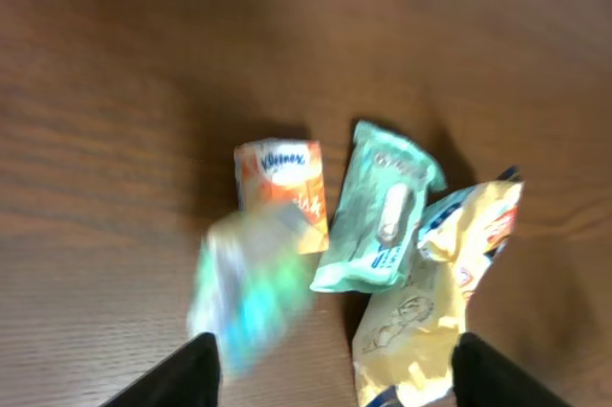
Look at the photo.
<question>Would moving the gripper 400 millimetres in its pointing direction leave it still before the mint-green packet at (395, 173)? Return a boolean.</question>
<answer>false</answer>
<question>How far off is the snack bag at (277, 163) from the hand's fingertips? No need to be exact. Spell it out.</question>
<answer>one hundred sixty-four millimetres</answer>
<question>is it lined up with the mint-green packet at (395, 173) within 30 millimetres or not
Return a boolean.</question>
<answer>false</answer>
